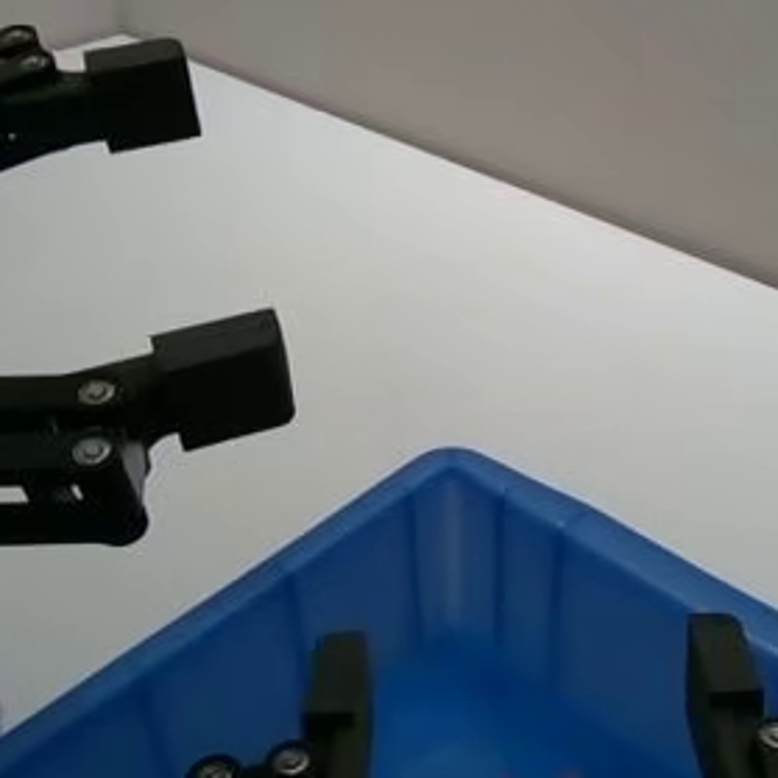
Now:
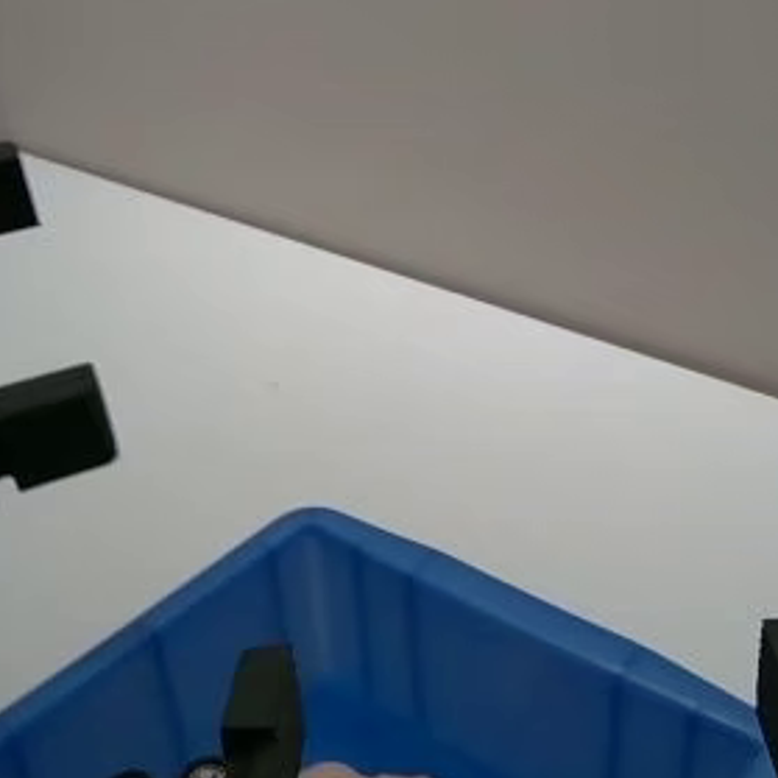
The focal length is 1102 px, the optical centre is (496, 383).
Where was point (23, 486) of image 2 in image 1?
[189, 446]
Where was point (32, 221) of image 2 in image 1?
[194, 132]
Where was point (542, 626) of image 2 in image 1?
[704, 600]
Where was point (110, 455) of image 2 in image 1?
[287, 416]
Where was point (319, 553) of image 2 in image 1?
[459, 498]
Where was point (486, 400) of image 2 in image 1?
[623, 334]
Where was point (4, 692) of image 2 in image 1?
[123, 612]
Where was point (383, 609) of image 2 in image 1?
[524, 563]
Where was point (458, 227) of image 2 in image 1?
[599, 146]
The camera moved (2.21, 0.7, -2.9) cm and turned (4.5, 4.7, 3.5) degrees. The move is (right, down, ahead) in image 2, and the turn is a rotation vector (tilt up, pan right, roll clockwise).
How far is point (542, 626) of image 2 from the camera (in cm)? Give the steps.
Same point in image 1: (704, 600)
Lens distortion: small
Corrected for the turn = (704, 600) rotated by (-4.5, -4.7, -3.5) degrees = (630, 678)
Shift in x = 630 − 542 = 88 px
Pixels from centre = 630 − 496 = 134 px
Depth = (focal length × move right − pixels from centre × move ahead) ÷ shift = (1102 × 2.21 − 134 × (-2.9)) ÷ 88 = (2435.42 − (-388.6)) ÷ 88 = 2824.02 ÷ 88 = 32.1 cm
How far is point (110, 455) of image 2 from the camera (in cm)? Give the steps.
Same point in image 1: (287, 416)
Lens distortion: small
Corrected for the turn = (287, 416) rotated by (-4.5, -4.7, -3.5) degrees = (195, 520)
Shift in x = 195 − 110 = 85 px
Pixels from centre = 195 − 496 = -301 px
Depth = (focal length × move right − pixels from centre × move ahead) ÷ shift = (1102 × 2.21 − (-301) × (-2.9)) ÷ 85 = (2435.42 − 872.9) ÷ 85 = 1562.52 ÷ 85 = 18.4 cm
